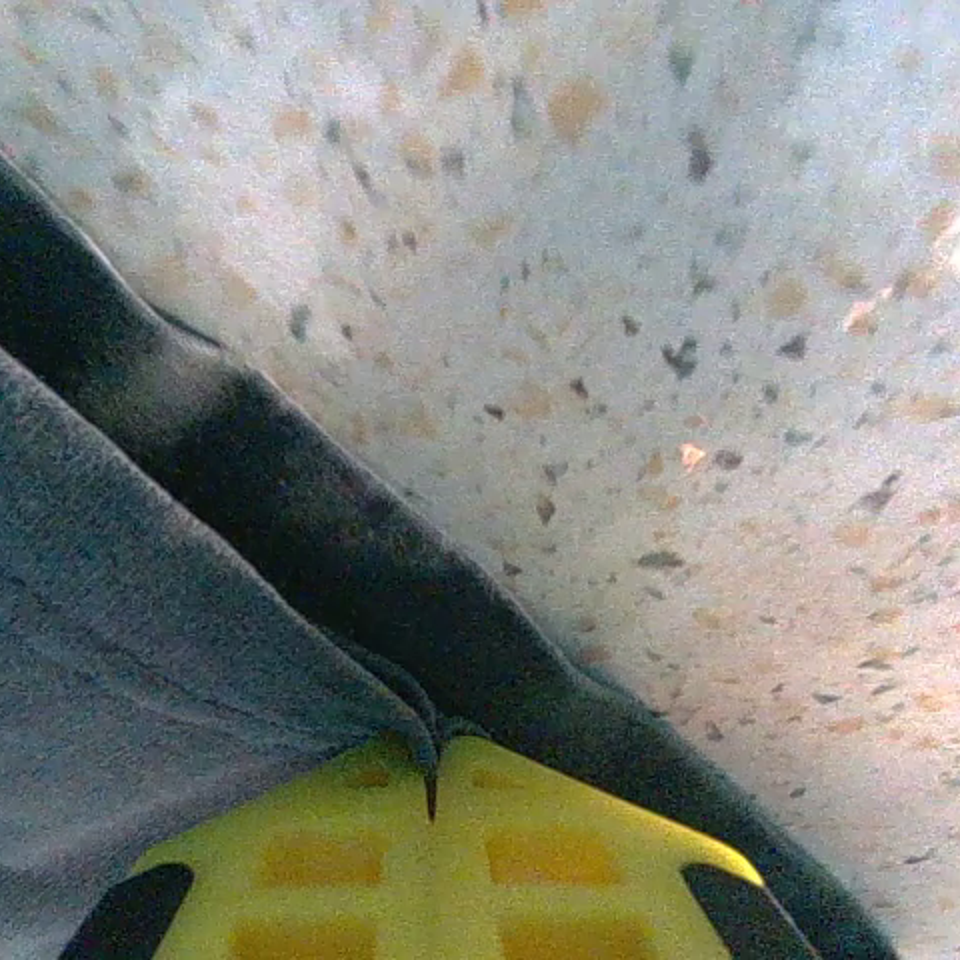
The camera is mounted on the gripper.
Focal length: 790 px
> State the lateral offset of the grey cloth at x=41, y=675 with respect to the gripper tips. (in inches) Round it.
Left by 2 inches.
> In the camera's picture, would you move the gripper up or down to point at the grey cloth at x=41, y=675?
Up.
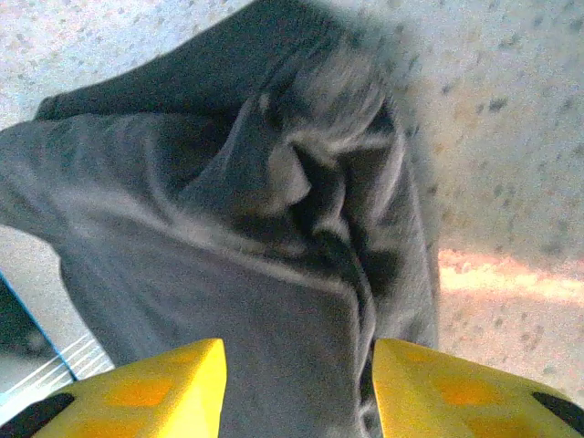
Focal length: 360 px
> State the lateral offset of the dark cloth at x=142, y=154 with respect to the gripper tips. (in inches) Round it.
Left by 2 inches.
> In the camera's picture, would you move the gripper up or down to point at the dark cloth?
Up.
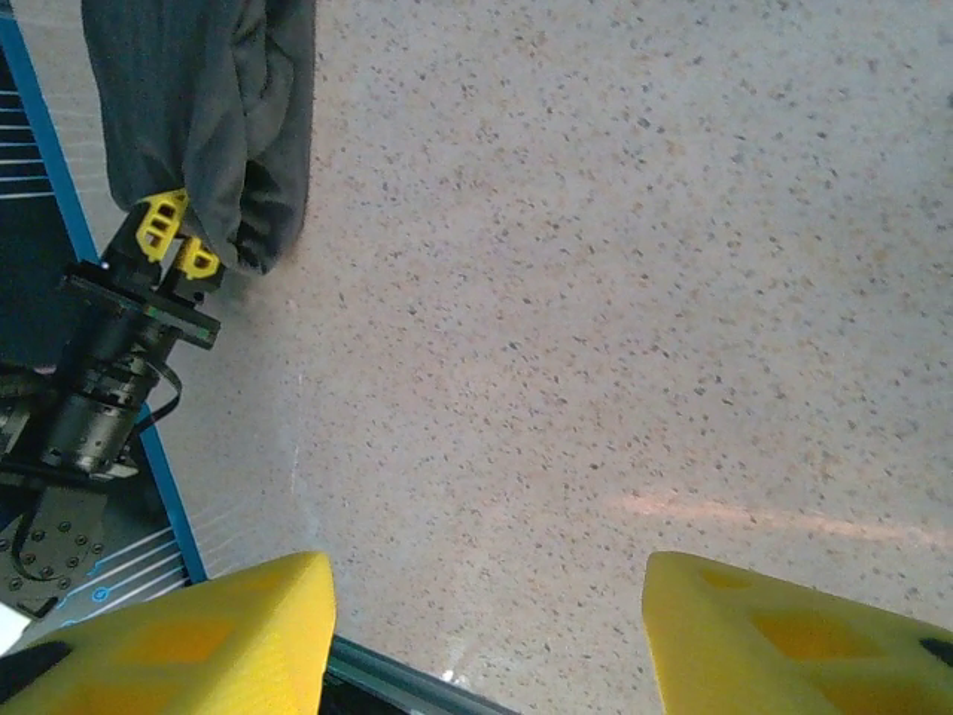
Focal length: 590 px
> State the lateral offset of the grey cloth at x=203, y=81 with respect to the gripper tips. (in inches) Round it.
Left by 7 inches.
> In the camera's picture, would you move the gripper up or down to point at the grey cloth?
Up.
